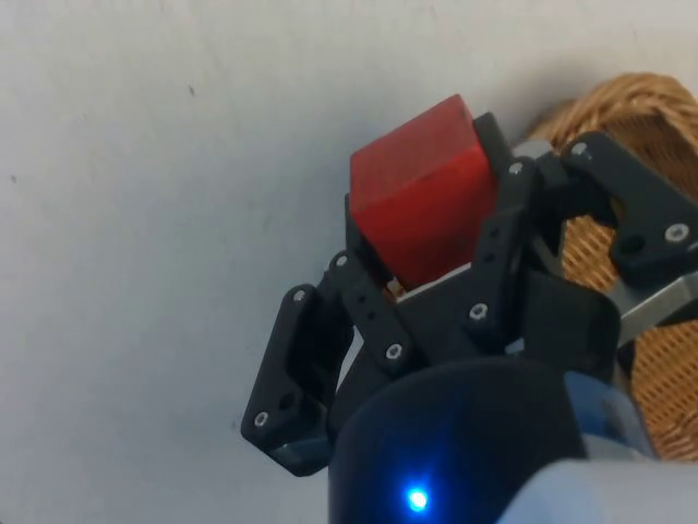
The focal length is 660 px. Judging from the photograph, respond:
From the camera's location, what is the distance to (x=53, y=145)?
1.164 ft

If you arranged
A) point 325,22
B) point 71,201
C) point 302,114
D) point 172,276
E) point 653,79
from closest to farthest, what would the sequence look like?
point 653,79 → point 325,22 → point 302,114 → point 71,201 → point 172,276

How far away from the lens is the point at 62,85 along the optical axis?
0.34 metres

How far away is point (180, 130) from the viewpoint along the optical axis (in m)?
0.35

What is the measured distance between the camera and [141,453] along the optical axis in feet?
1.64

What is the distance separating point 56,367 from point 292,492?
205mm

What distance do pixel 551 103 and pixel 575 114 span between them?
0.07 m

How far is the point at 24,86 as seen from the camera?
33.6cm

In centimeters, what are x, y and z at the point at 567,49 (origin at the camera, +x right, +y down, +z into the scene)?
(10.7, -11.1, 33.1)

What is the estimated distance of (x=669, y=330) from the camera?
0.42m

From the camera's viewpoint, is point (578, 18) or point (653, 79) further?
point (578, 18)

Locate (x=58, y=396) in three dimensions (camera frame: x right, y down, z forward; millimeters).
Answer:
(-203, 85, 463)

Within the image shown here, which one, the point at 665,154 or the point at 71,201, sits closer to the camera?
the point at 665,154

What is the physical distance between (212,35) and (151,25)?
0.03m

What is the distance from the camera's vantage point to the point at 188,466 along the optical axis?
509mm

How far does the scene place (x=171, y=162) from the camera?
14.24 inches

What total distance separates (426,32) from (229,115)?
10.8 centimetres
